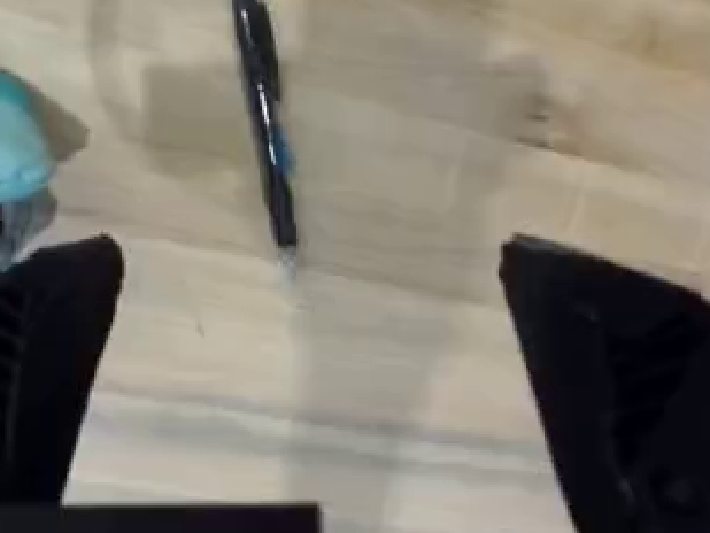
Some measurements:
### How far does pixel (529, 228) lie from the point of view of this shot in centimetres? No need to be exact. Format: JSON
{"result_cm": 45}

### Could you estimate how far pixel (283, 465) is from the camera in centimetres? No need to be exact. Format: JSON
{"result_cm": 48}

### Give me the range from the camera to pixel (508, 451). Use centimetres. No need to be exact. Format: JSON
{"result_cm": 50}

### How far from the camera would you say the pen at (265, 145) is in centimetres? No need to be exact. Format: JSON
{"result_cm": 40}

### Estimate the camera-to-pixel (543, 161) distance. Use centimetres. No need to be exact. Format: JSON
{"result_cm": 44}

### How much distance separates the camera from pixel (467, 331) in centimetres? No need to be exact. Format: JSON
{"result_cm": 47}

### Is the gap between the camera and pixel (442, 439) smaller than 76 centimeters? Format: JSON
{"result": true}

